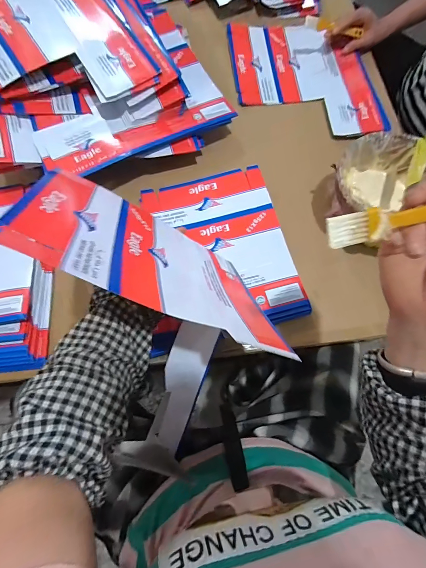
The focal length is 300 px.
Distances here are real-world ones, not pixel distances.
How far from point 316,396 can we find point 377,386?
0.785ft

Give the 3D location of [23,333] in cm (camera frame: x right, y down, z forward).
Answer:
(-28.5, 7.5, 44.7)

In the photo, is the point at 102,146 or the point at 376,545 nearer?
the point at 376,545

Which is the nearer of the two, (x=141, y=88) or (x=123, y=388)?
(x=123, y=388)

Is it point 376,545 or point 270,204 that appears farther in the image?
point 270,204

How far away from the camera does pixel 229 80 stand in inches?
25.78

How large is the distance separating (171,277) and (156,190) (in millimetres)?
306

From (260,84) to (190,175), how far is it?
0.287 meters

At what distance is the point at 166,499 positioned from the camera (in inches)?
15.23

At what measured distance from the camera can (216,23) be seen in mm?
713

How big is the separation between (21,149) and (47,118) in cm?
7.9

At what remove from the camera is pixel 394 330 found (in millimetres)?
261

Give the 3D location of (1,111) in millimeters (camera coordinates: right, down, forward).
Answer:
(-359, -293, 496)

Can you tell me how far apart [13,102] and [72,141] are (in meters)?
0.117

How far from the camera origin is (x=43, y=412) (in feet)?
0.792

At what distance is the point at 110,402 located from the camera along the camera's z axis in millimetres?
277

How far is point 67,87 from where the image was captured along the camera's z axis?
528mm

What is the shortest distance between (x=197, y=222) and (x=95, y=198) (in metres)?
0.218

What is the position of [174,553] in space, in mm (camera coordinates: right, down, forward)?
(-26, 182, 202)

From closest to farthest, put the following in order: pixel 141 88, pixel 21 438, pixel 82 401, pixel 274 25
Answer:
pixel 21 438 < pixel 82 401 < pixel 141 88 < pixel 274 25

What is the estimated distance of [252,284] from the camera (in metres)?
0.499

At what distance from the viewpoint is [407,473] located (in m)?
0.285

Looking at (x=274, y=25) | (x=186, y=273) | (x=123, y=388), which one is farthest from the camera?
(x=274, y=25)
